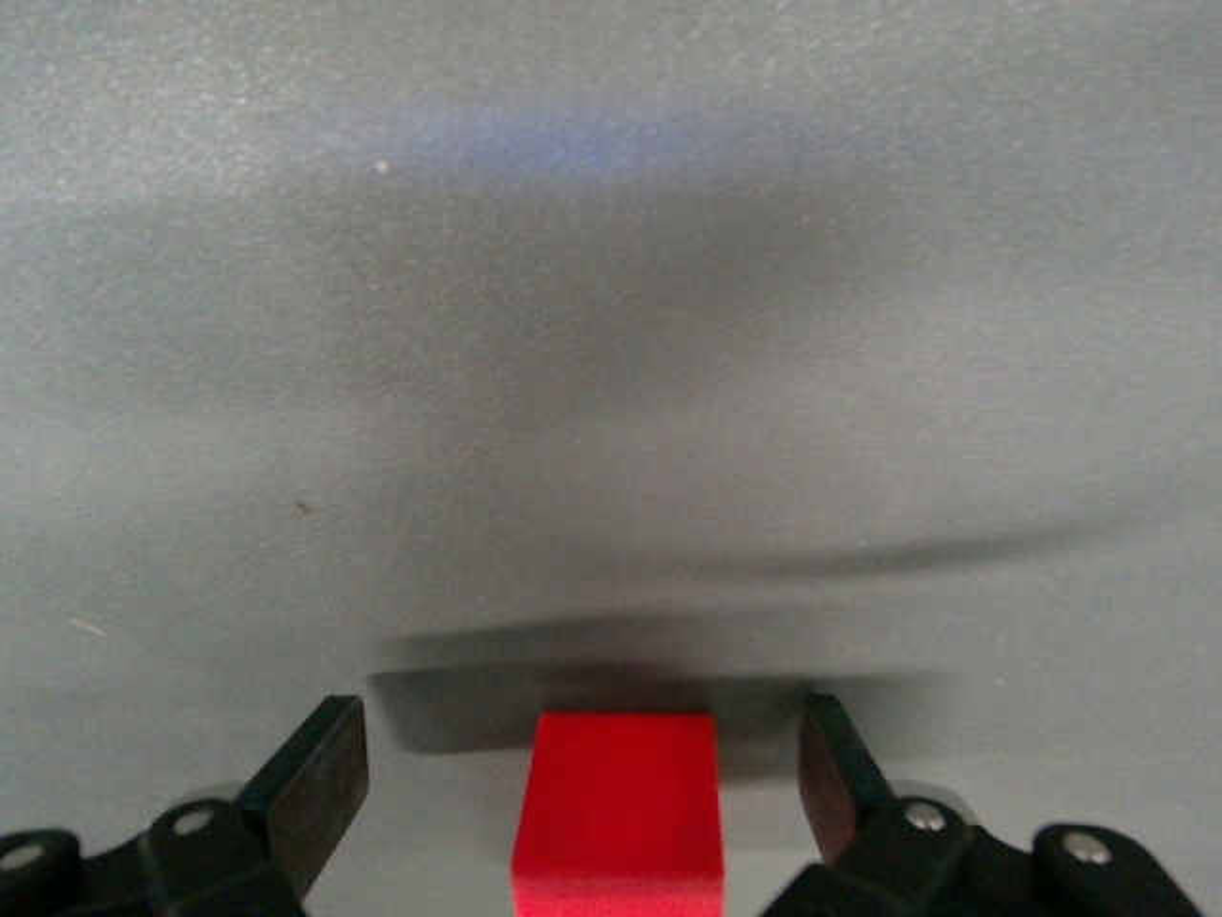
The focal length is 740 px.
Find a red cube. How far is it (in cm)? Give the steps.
Location: (621, 812)
Edge pixels: (522, 814), (718, 814)
Span in pixels = 718 - 522 = 196 px
True span ≈ 3.4 cm
Distance = focal length * true span / span in pixels = 740 * 3.4 / 196 = 12.8 cm
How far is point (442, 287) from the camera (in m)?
0.114
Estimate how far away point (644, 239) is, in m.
0.110
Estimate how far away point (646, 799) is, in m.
0.129
